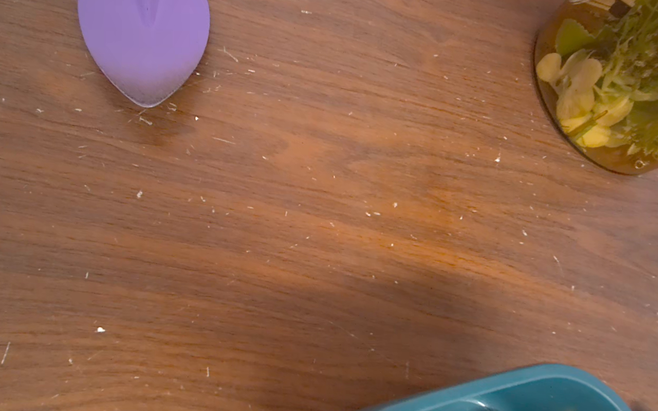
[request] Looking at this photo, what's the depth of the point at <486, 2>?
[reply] 34 centimeters
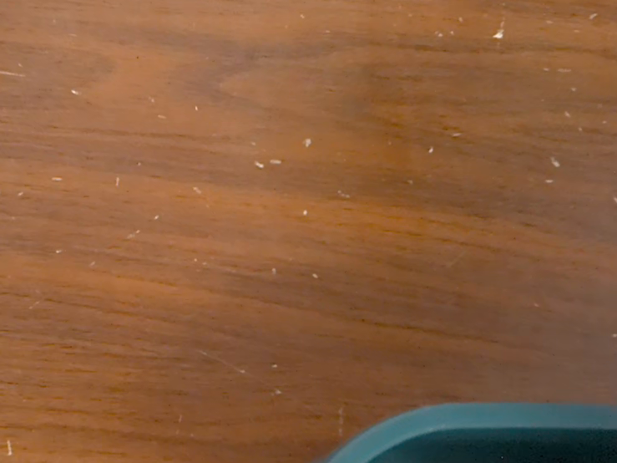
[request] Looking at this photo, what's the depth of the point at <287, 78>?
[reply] 24 centimeters
